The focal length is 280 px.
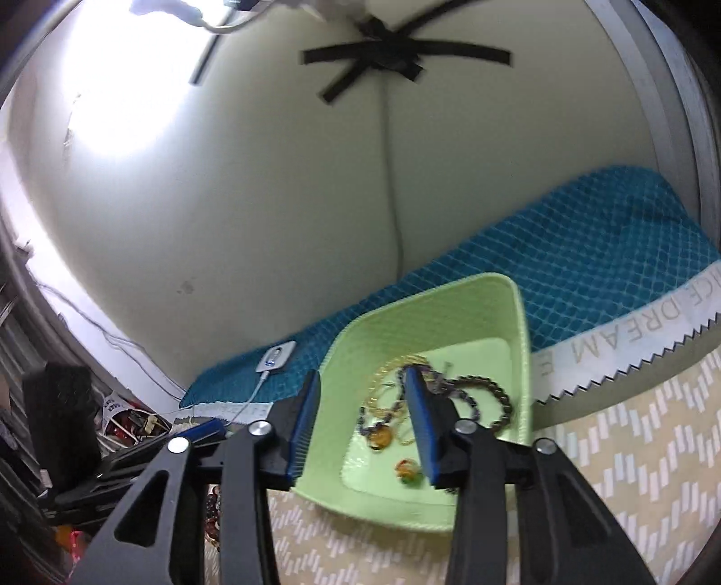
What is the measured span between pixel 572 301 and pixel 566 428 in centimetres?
9.1

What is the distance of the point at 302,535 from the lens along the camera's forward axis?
0.153 meters

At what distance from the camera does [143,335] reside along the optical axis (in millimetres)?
648

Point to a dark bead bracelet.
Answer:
[497,393]

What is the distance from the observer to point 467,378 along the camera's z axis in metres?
0.175

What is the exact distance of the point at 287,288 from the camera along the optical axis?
1.291 feet

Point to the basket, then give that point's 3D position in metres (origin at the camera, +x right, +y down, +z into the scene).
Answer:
[451,311], at (0.066, 0.003, 0.199)

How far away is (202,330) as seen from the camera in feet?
1.742

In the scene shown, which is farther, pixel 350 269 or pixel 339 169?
pixel 350 269

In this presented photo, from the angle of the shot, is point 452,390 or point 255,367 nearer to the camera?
point 452,390

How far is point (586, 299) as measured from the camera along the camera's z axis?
0.143 metres

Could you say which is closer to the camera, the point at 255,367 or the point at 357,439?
the point at 357,439

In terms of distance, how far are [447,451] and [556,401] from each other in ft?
0.300

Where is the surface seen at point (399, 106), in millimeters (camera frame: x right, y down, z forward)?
(34, -182, 203)

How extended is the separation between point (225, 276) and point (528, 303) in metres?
0.411

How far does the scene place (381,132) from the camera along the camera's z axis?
0.224 m

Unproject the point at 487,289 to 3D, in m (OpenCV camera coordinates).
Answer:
(0.082, -0.012, 0.169)

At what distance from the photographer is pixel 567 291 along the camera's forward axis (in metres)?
0.160

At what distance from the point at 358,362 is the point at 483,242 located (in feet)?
0.552

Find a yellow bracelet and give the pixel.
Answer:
(393, 364)
